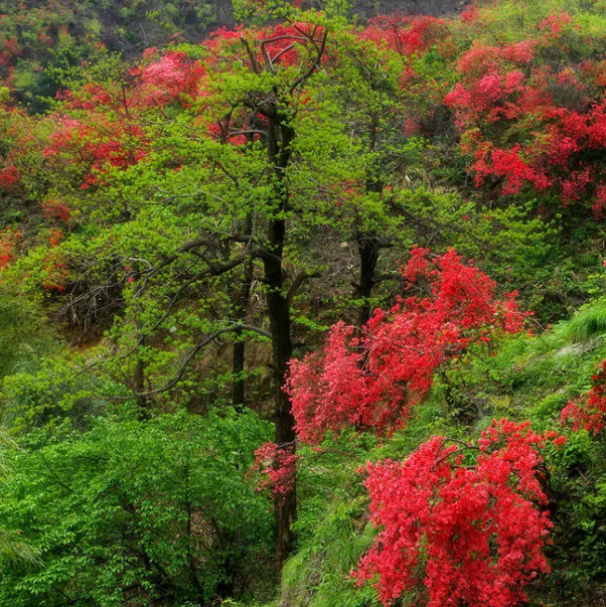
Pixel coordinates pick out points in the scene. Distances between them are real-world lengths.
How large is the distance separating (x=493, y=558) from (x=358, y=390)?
2824 millimetres

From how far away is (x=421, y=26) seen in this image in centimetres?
1988

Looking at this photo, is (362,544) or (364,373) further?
(364,373)

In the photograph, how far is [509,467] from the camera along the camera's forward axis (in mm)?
4190

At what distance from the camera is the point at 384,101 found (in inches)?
447

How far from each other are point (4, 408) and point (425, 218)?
941cm

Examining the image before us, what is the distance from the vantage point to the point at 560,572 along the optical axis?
14.6 feet

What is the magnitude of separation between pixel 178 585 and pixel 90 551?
1375 millimetres

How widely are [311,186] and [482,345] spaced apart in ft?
10.4

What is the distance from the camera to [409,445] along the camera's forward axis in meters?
6.77

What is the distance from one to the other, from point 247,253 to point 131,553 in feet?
14.1

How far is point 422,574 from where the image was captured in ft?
15.5

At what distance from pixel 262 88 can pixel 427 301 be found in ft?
11.3

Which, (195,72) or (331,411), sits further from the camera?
(195,72)

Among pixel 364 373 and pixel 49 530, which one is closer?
pixel 364 373

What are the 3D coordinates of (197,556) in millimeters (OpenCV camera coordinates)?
(-1473, 3525, 9802)

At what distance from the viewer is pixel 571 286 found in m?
12.8

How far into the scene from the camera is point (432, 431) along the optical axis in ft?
21.6

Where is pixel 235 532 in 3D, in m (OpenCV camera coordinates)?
(-0.96, 3.28, 10.07)

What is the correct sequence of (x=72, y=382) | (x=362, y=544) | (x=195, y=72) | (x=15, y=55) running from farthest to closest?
(x=15, y=55) → (x=195, y=72) → (x=72, y=382) → (x=362, y=544)

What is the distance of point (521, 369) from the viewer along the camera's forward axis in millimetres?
6948

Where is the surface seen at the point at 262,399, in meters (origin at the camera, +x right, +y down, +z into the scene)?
(-0.91, 2.19, 15.96)

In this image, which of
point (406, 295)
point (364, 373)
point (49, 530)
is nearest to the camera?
point (364, 373)
